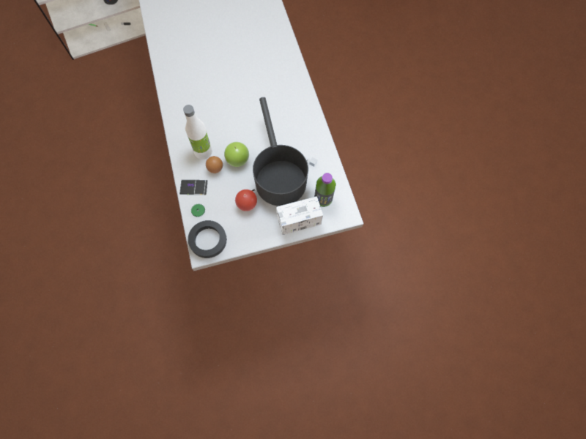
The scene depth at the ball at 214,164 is 1.35 m.
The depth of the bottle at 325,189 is 1.25 m.
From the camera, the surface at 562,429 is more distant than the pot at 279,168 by 0.28 m.
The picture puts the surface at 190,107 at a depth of 1.21 m.
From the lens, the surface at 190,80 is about 1.53 m away.
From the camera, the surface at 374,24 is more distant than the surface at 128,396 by 0.74 m.
